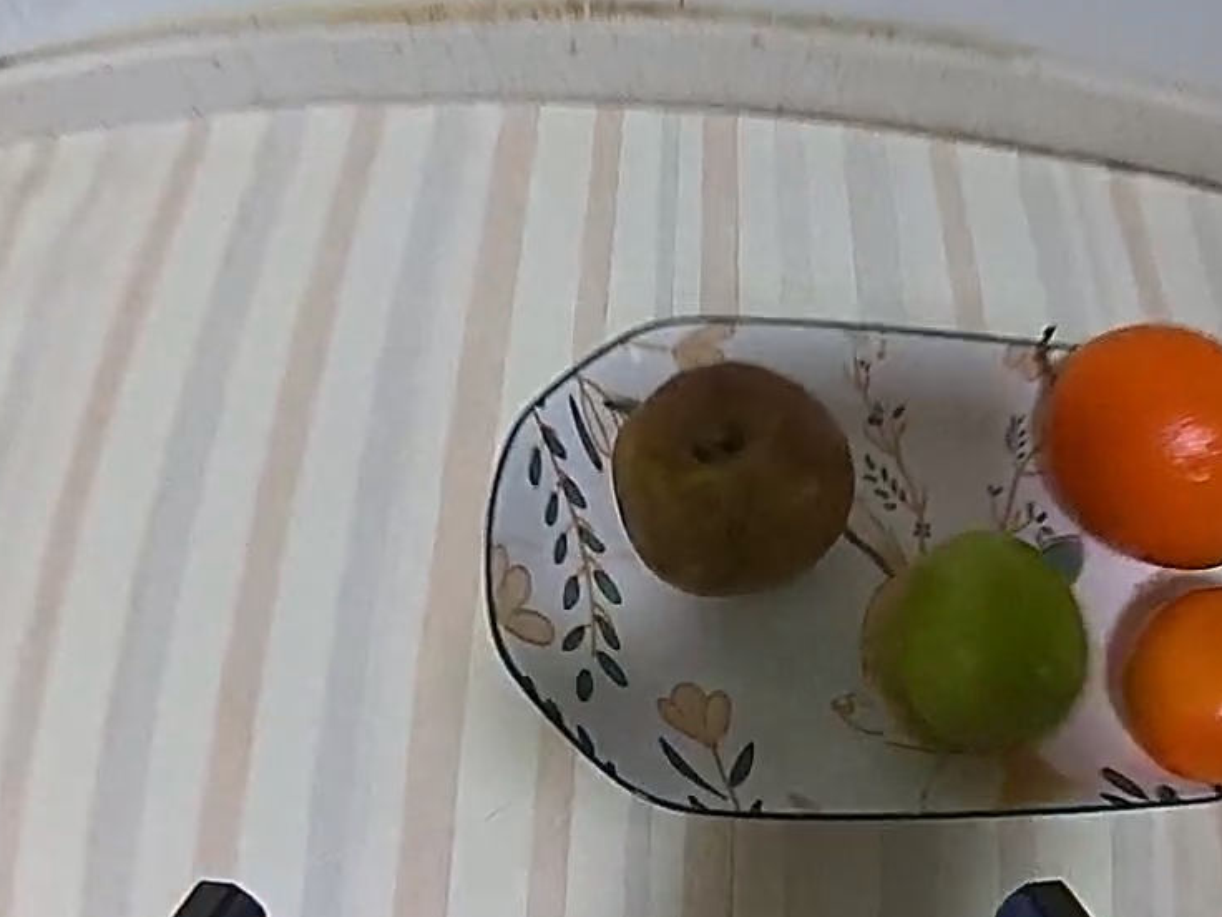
**Question:** Which side should I shove the orange near <1166, 444> from, right or left, so it slides out of the frame across the closer side edge?
1) right 2) left
**Answer:** 2

**Question:** Suppose this picture is shown in a mirrored, selfie-style preview. Does the orange near <1166, 444> appear on the left or right side of the brownish fruit near <733, 474>?
1) left 2) right
**Answer:** 1

